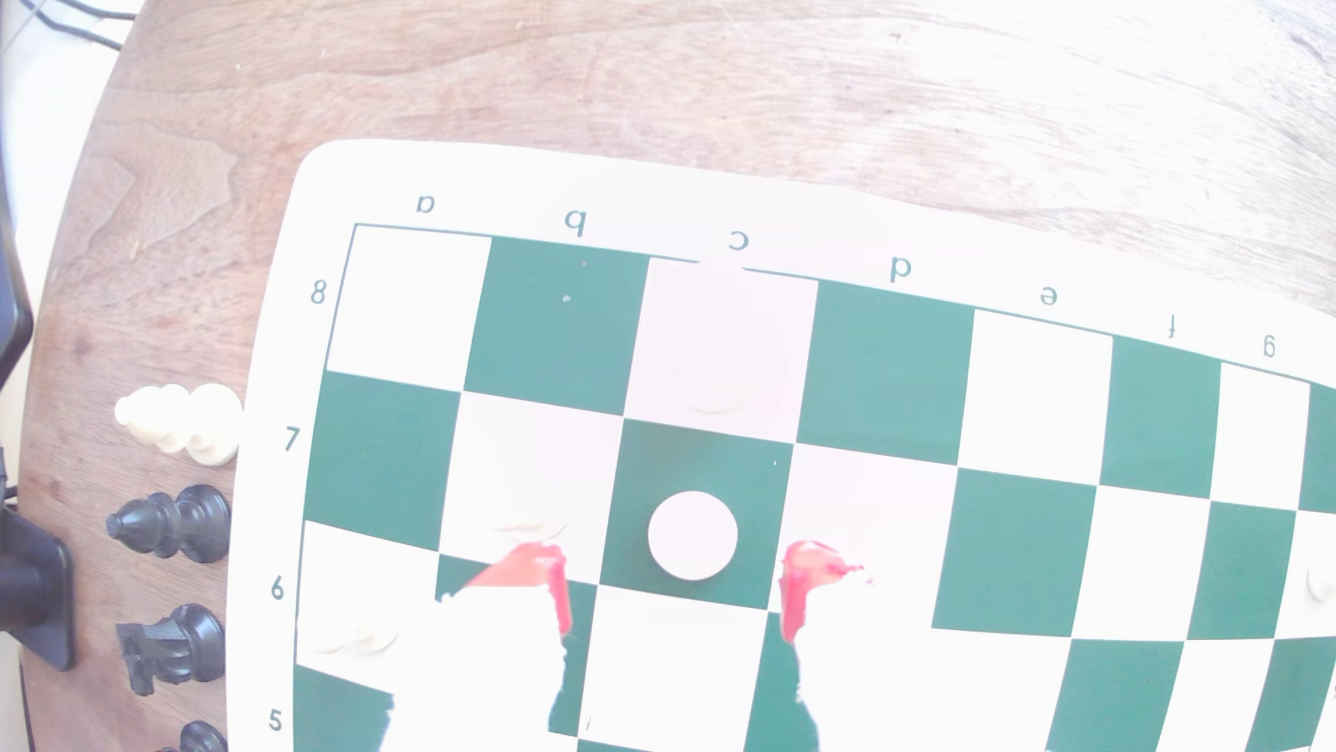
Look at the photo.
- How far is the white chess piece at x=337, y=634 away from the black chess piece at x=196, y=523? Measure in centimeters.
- About 4.7 cm.
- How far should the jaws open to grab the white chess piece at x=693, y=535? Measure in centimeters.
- 1.9 cm or so.
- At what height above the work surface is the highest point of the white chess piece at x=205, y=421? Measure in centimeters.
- Its top is 4.2 cm up.
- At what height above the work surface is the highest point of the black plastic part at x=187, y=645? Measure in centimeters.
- It reaches 3.7 cm.
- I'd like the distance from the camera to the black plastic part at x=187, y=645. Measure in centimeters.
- Roughly 16.9 cm.
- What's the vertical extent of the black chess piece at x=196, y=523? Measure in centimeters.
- It stands 4.2 cm high.
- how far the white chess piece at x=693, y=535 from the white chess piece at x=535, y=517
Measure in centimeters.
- The distance is about 3.5 cm.
